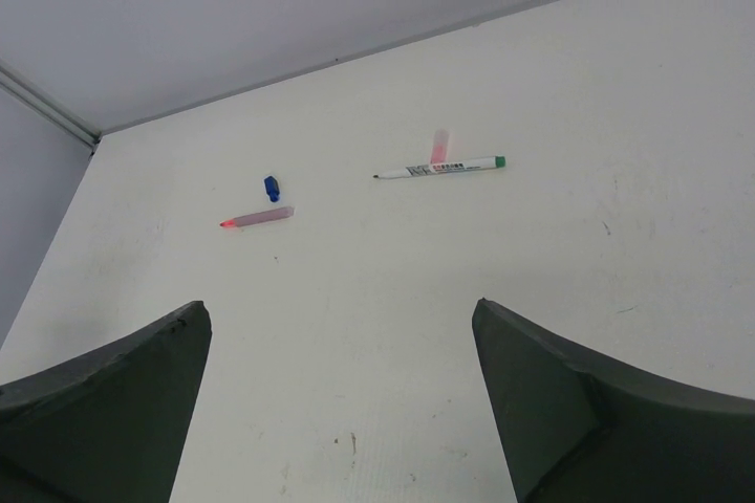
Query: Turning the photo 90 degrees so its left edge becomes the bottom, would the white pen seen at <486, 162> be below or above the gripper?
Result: above
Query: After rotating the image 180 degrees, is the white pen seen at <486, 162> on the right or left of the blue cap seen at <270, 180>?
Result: left
